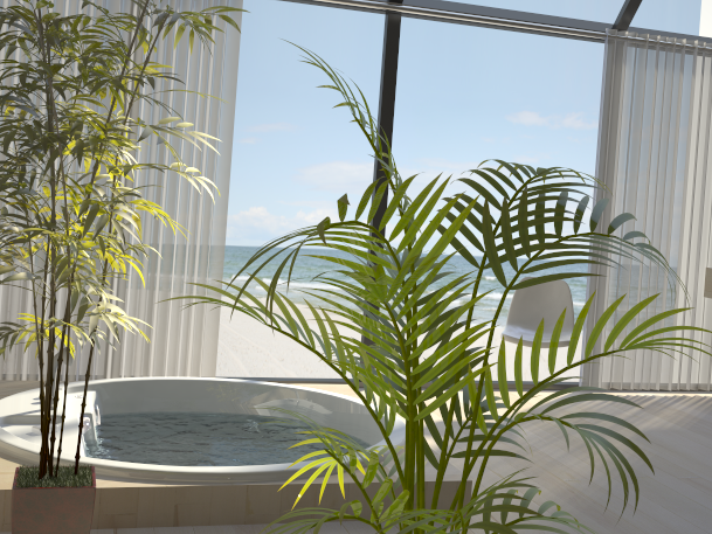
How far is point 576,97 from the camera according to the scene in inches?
630

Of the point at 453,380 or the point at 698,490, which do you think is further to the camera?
the point at 698,490

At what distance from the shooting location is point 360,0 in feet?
17.6

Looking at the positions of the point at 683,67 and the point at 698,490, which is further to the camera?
the point at 683,67

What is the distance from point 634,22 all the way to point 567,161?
2430mm

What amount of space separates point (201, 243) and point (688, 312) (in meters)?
2.89

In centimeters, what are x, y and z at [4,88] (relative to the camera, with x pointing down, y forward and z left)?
(-45, 264, 88)

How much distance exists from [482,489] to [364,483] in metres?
2.19

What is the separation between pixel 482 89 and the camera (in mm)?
16014

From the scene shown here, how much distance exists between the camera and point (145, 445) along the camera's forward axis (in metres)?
4.14

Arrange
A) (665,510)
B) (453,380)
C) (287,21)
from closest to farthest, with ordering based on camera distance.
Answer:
(453,380) → (665,510) → (287,21)

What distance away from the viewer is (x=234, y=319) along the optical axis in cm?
1589

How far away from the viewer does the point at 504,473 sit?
411 centimetres

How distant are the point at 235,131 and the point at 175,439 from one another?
11.8m

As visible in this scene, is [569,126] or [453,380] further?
[569,126]

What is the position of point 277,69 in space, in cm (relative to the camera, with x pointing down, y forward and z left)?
(-301, 1569, 119)

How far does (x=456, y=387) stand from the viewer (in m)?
1.77

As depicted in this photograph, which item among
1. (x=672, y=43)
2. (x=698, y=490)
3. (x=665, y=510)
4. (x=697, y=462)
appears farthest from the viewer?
(x=672, y=43)

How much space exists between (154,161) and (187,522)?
240cm

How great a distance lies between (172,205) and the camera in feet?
17.2

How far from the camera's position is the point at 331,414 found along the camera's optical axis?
463cm

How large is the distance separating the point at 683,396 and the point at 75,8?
3.99 meters

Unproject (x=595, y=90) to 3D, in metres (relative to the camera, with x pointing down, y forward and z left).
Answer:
(-2.78, 15.98, -3.78)
